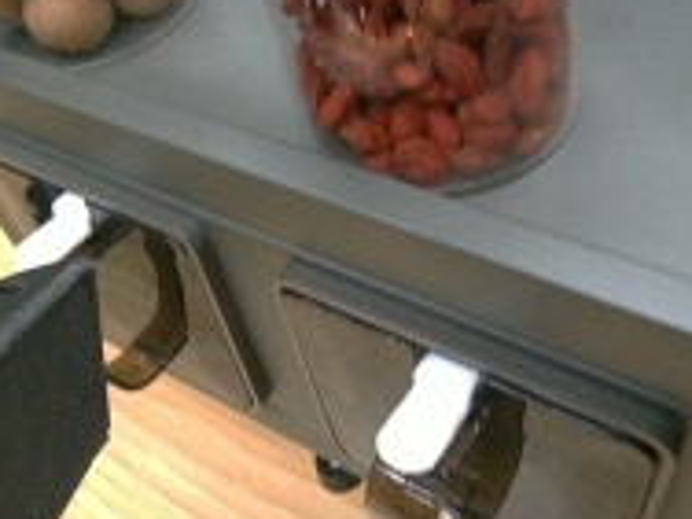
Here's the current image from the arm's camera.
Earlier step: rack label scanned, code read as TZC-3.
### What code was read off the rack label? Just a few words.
TZC-3

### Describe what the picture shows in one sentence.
A close, slightly blurry view of a grey rack with a clear container of dried red berries and some round brown items on top, and two dark translucent drawers with white-tipped handles below, over a light wood surface.

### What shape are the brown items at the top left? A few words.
Round, like small balls

### Is the surface at (x=509, y=193) more remote from the camera than the surface at (x=115, y=274)? Yes or no?
no

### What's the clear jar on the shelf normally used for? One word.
Storage

### Give the depth of the surface at (x=123, y=506) relative to the camera. Measure in centimetres. Leave out the unit.
27.9

### hey which is further back, the surface at (x=649, y=347) or the white handle seen at (x=425, y=417)
white handle seen at (x=425, y=417)

